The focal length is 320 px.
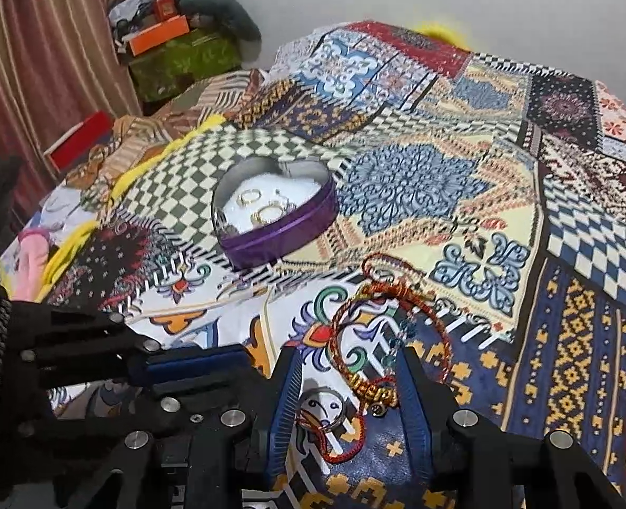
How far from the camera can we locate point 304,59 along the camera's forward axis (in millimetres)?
511

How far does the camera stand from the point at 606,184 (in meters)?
0.29

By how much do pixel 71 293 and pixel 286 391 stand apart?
279 millimetres

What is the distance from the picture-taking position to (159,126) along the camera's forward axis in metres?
0.87

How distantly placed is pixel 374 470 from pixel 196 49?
1712 millimetres

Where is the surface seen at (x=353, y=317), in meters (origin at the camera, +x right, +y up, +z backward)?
(0.019, -0.031, -0.155)

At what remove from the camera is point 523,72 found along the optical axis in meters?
0.50

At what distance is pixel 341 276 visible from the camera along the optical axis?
0.575 ft

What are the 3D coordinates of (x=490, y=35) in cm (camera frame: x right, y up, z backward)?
(65.6, 87.6, -91.2)

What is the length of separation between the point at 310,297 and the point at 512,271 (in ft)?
0.39

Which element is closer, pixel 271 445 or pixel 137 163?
pixel 271 445

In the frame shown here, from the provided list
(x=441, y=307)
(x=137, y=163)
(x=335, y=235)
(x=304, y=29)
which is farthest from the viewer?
(x=304, y=29)

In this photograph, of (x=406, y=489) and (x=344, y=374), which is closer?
(x=406, y=489)

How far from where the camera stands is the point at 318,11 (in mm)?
1190

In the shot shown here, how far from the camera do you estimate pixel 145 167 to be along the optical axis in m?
0.45

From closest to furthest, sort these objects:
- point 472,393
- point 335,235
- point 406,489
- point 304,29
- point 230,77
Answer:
point 406,489 → point 472,393 → point 335,235 → point 230,77 → point 304,29

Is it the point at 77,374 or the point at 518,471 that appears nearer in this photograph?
the point at 518,471

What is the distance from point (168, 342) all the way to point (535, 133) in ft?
1.43

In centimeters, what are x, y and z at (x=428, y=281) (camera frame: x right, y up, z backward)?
(6.1, -1.4, -16.5)

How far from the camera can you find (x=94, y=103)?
52.92 inches

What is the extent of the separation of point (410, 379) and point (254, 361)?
8.1cm

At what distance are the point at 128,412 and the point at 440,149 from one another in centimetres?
32.8

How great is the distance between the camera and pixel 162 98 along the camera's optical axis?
1440 millimetres
